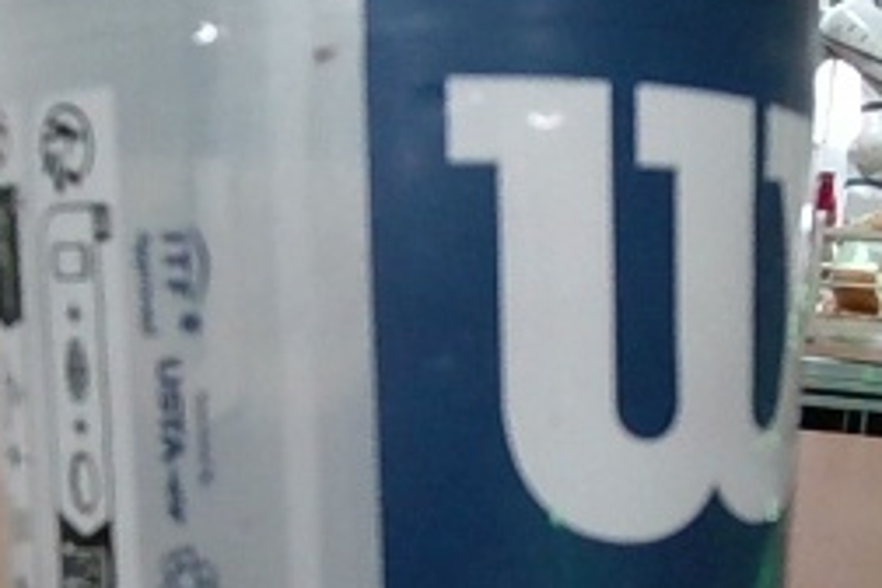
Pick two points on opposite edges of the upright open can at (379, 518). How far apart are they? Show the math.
Real span ≈ 5.8 cm
Edge pixels: (5, 518), (789, 518)
Span in pixels = 789 - 5 = 784 px
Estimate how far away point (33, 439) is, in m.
0.095
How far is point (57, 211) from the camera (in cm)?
9.0
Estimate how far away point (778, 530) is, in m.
0.103
